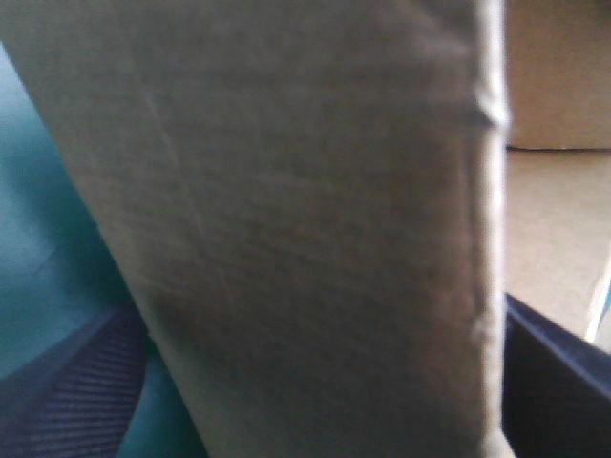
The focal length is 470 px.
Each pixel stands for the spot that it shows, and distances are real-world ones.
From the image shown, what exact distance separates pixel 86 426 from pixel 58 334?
139 millimetres

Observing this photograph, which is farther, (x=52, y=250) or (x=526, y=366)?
(x=52, y=250)

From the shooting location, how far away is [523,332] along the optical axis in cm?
9.5

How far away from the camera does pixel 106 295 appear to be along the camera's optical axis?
0.224 meters

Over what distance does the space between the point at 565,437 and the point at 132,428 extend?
7.84 inches

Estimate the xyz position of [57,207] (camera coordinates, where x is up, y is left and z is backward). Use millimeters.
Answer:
(-1, 111, -216)

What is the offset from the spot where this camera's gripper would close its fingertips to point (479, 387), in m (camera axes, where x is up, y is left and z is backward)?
(0.001, -0.028, 0.040)

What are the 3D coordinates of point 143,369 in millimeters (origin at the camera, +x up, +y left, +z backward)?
(-42, 40, -120)

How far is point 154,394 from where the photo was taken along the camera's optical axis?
0.230m

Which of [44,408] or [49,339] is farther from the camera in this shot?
[49,339]

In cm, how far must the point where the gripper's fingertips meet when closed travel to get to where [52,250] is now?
14.7

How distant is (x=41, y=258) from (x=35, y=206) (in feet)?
0.076

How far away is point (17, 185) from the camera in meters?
0.208

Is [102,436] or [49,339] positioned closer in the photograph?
[102,436]

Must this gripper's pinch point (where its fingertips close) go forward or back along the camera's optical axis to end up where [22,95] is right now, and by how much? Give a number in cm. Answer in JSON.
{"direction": "forward", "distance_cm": 9.3}

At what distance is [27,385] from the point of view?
80mm

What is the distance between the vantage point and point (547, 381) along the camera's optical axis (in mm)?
87

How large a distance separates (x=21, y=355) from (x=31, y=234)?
5.2 cm

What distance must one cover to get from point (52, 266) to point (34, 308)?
1.9cm

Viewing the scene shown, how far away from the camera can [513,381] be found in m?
0.099

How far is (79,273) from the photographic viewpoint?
0.219 m

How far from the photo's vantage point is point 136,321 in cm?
11.5

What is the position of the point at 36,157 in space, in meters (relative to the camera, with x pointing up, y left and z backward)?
(0.021, 0.118, -0.213)

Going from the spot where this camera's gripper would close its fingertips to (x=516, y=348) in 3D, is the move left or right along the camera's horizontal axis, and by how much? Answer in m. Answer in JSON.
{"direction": "right", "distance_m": 0.042}

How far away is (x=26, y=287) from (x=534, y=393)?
201 millimetres
